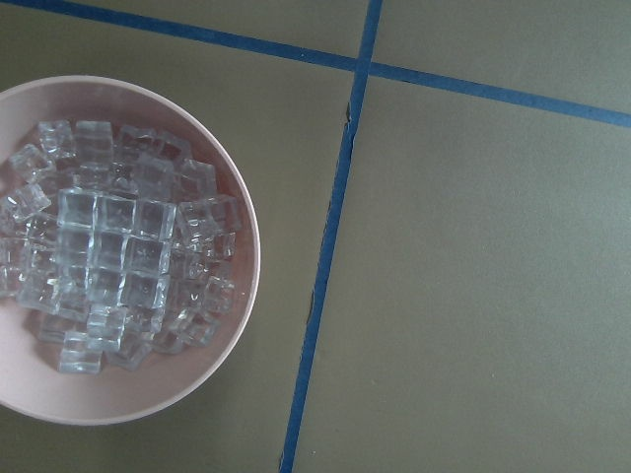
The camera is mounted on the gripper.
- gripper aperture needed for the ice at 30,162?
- A gripper closing on the ice at 30,162 needs an opening of about 22 millimetres.
